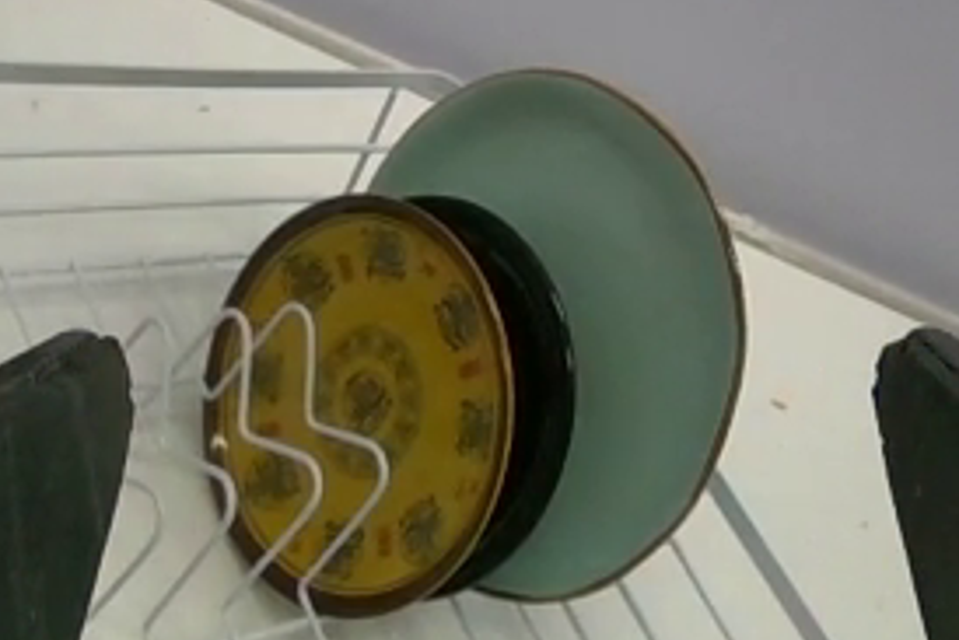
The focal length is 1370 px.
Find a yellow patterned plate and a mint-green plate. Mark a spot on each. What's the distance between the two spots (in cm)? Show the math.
Yellow patterned plate: pixel (411, 333), depth ≈ 48.2 cm
Mint-green plate: pixel (558, 152), depth ≈ 50.3 cm
Difference in the image plane ≈ 8.3 cm
Depth difference = 50.3 - 48.2 = 2.1 cm
Straight-line distance = sqrt(difference in the image plane^2 + depth difference^2) = sqrt(8.3^2 + 2.1^2) = 8.6 cm
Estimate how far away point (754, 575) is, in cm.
64.7
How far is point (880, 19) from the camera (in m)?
0.785
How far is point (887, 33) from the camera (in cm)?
79.0
